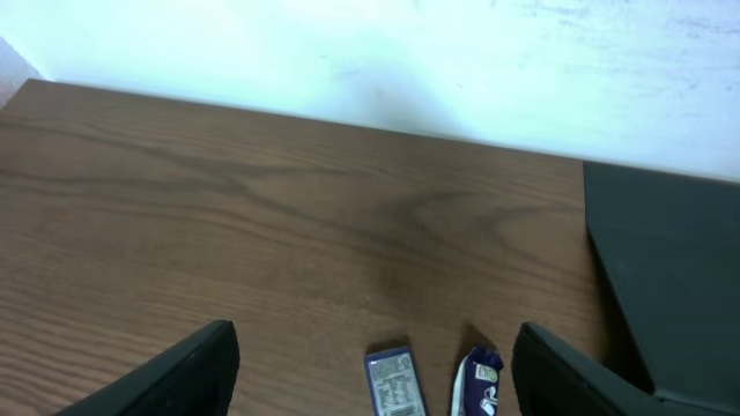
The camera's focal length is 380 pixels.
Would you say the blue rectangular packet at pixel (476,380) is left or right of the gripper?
Right
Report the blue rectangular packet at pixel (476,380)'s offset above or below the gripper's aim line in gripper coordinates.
177 millimetres down
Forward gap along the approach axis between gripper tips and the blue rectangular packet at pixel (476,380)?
132 millimetres
